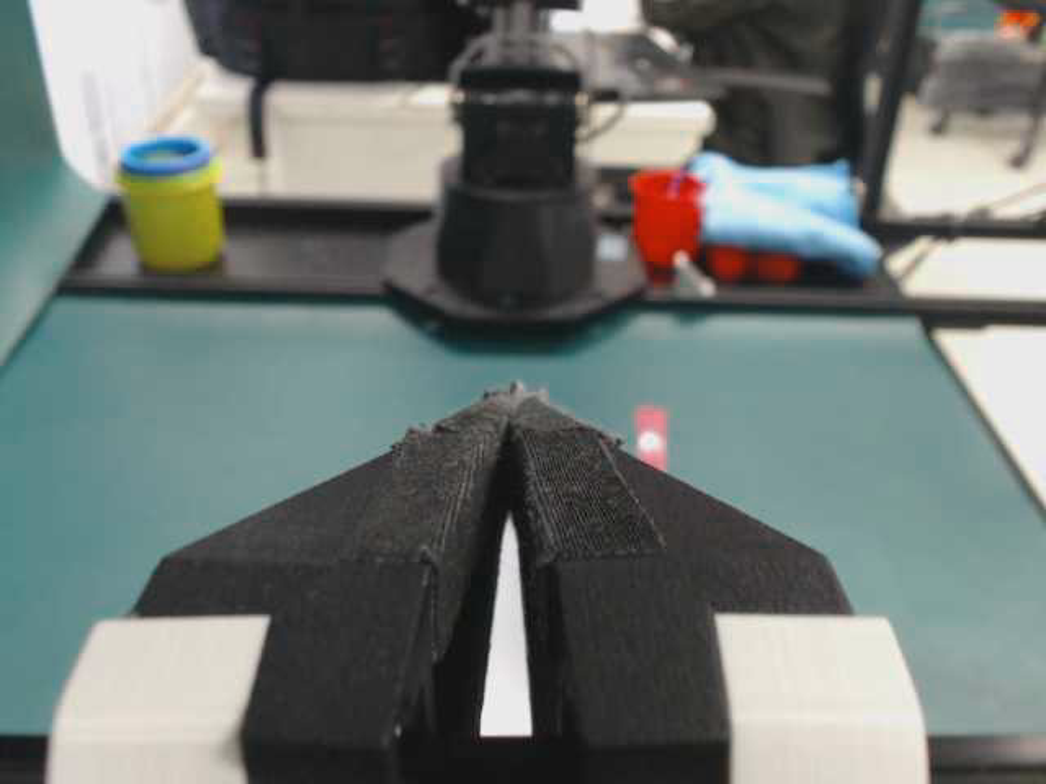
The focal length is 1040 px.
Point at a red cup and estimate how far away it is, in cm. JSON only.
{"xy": [664, 214], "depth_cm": 84.5}
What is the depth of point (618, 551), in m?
0.065
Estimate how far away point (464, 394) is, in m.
0.696
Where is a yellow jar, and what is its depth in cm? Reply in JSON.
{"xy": [172, 200], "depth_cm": 81.7}
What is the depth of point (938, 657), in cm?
49.7
